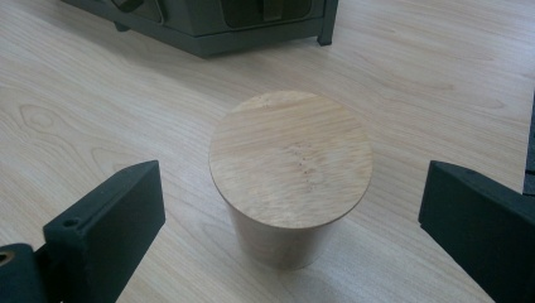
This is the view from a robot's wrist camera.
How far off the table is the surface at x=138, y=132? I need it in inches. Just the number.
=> 0.0
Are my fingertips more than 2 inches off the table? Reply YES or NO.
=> YES
